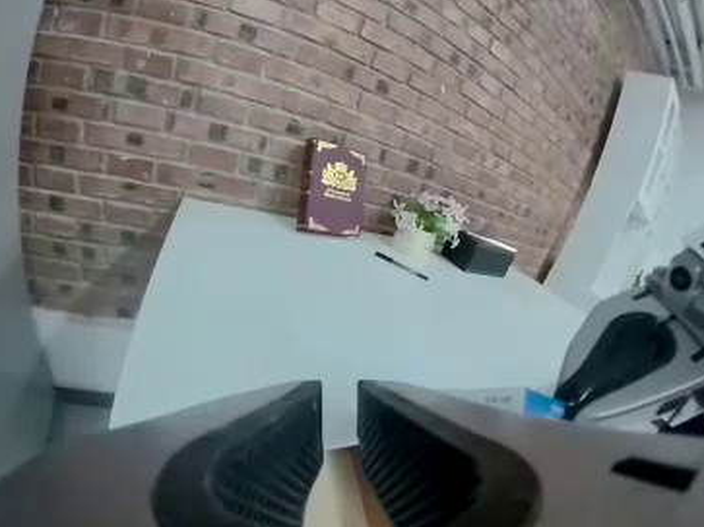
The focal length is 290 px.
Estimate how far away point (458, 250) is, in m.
0.823
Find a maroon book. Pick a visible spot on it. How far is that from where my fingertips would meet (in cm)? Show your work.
Where the fingertips would meet: pixel (352, 365), depth ≈ 11.0 cm
Maroon book: pixel (334, 179), depth ≈ 69.0 cm
Forward = object depth − fingertip depth = 69.0 − 11.0 = 58.0 cm
Right of the fingertips ≈ -0.2 cm
Down from the fingertips ≈ -17.6 cm
Total distance = √(forward² + right² + down²) = √(58.0² + (-0.2)² + (-17.6)²) = 60.6 cm
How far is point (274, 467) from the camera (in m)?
0.075
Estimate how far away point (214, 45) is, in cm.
54.3
